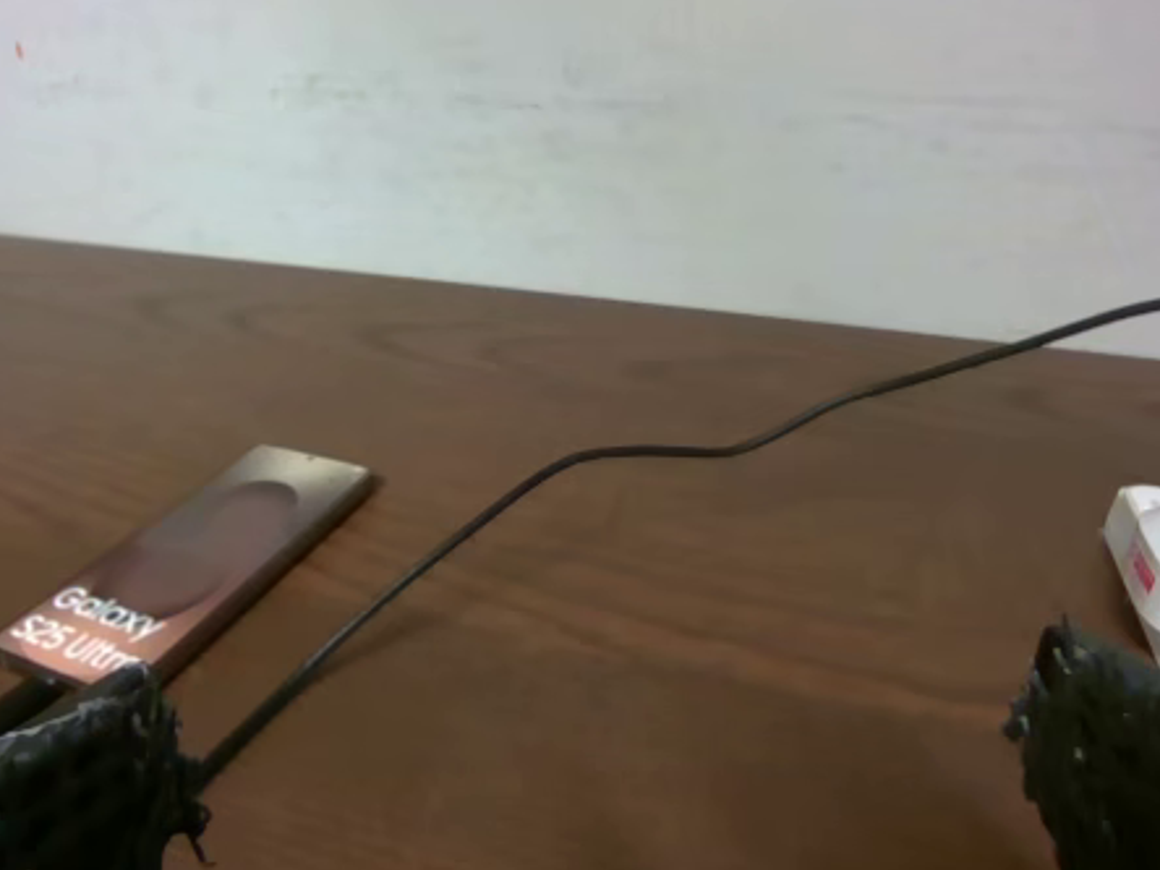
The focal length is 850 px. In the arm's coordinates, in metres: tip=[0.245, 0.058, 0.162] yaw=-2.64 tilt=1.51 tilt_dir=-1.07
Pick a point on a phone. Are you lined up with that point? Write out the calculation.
Phone: pixel (142, 610)
Going straight down, the gripper lands: below the picture
Error right in the picture ≈ -0.175 m
Error up in the picture ≈ 0.195 m
Picture right, in the arm's axes = (cos(yaw), sin(yaw)) = (cos(-2.64), sin(-2.64)) = (-0.877, -0.481)
Picture up, in the arm's axes = (-sin(yaw), cos(yaw)) = (0.481, -0.877)
Move = error right * picture right + error up * picture up = -0.175 * (-0.877, -0.481) + 0.195 * (0.481, -0.877) = (0.247, -0.087) m
Target = tip + move = (0.245, 0.058) + (0.247, -0.087) = (0.492, -0.029) m
Distance to move = sqrt(0.247^2 + (-0.087)^2) = 0.262 m
Lined up (within 0.02 m)? 0.262 >= 0.02, so no
